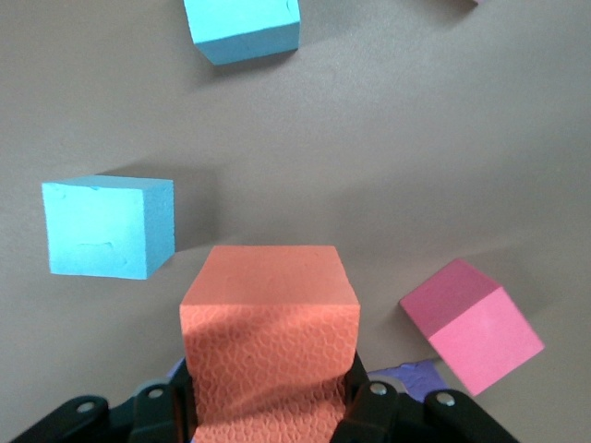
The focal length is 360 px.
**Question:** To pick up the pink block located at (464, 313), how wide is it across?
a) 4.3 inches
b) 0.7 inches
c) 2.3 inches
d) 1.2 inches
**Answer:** c

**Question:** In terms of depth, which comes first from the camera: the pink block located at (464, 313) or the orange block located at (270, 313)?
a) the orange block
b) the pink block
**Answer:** a

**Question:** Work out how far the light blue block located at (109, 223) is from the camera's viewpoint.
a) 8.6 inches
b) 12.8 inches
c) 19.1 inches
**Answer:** a

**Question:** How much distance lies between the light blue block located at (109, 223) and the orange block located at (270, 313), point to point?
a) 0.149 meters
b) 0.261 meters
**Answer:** a

